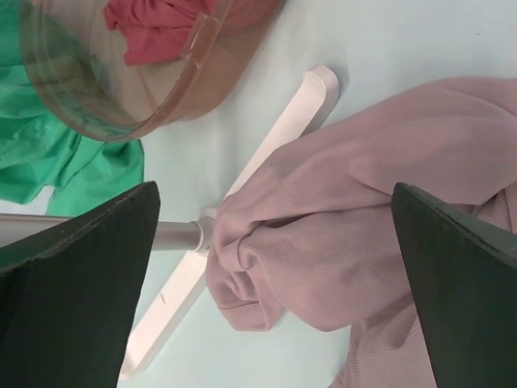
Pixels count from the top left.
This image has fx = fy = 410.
lateral gap from the fingertips to the fabric at pixel 509,151:
Right: 12.9 cm.
the green garment at pixel 7,148 L/R of the gripper:
Left.
gripper advance to level with the fabric at pixel 509,151:
5.5 cm.
forward distance from the fingertips along the gripper's pointing direction to the green garment at pixel 7,148:
18.2 cm.
